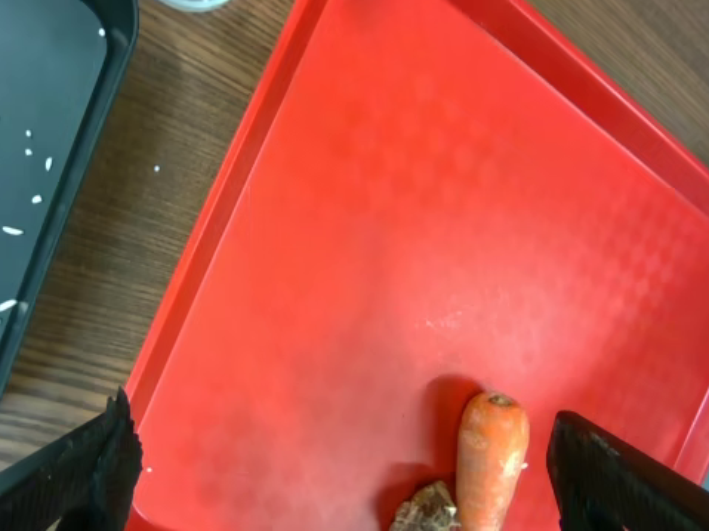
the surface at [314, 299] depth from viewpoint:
22.0 cm
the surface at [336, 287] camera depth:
22.3 cm
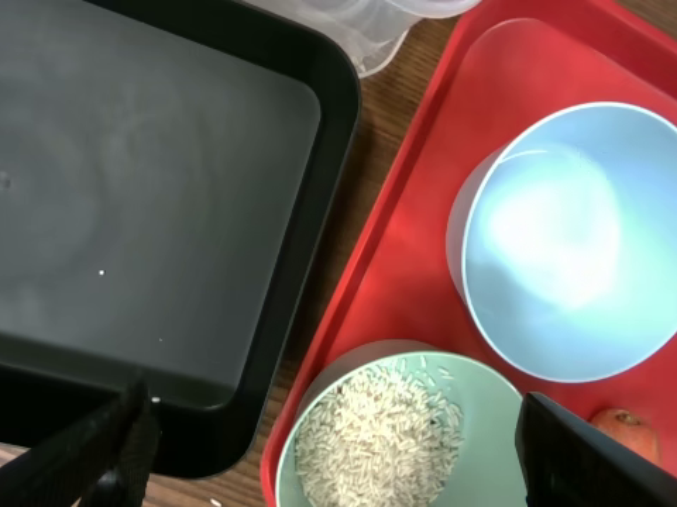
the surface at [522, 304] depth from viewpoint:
24.2 cm
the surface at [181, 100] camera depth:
20.3 cm
